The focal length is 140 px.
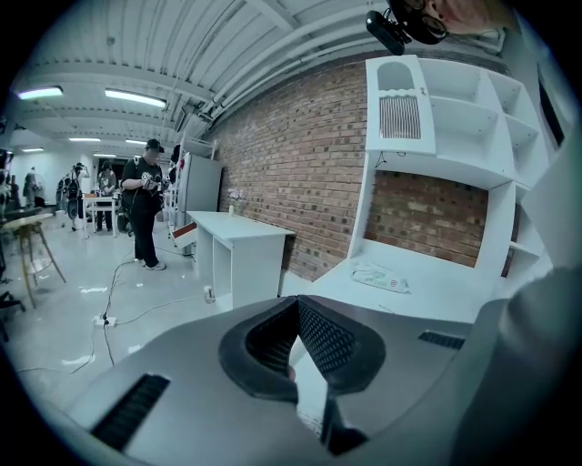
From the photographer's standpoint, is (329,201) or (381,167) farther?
(329,201)

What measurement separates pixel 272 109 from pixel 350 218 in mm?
1520

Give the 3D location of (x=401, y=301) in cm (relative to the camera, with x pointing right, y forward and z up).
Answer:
(29.3, 29.1, -19.0)

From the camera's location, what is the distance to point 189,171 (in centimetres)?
151.1

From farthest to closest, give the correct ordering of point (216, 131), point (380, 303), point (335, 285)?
point (216, 131) > point (335, 285) > point (380, 303)

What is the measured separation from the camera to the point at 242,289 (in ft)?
2.790

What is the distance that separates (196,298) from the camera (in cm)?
104.7

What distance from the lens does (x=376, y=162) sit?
1.774ft

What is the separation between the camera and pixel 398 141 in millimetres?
422

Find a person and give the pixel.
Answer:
(146, 201)

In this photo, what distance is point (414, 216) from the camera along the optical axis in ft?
2.114

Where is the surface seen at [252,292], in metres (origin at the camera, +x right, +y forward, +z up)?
(-0.297, 0.928, -0.444)

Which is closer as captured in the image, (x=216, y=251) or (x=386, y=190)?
(x=386, y=190)

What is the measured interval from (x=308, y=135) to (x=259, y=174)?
26.06 inches

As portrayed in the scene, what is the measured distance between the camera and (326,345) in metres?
0.072

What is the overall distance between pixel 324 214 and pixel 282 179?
53.4 centimetres

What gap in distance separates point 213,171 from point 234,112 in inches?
46.85

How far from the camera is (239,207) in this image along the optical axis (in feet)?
5.474
